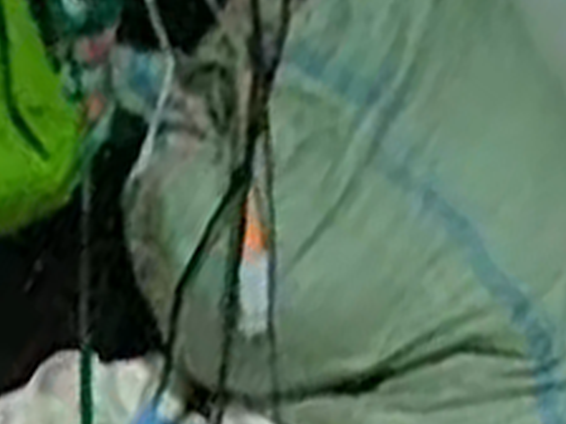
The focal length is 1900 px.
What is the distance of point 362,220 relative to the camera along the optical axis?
1773 millimetres

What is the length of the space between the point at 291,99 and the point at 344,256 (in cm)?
15.4

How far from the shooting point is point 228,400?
1.845 meters

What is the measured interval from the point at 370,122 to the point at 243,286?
197 mm

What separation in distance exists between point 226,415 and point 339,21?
1.308 ft

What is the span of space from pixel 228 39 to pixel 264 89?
5.7cm

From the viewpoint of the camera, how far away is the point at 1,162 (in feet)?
4.856

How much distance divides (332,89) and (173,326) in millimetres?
277

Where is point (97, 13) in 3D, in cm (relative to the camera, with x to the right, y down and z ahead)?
(-15.3, -16.4, 159.9)

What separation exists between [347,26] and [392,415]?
0.375 metres

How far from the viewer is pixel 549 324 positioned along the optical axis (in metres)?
1.923

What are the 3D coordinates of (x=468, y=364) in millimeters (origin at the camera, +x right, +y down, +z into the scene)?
(180, 149, 1835)

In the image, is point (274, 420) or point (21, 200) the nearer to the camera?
point (21, 200)

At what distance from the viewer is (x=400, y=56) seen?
1835 mm

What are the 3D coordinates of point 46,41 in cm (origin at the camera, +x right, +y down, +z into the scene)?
(-19.2, -13.9, 158.1)

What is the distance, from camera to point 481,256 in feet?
5.974

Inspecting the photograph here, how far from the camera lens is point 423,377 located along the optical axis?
5.988ft

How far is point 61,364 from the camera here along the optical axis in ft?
6.266

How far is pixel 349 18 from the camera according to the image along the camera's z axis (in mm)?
1793
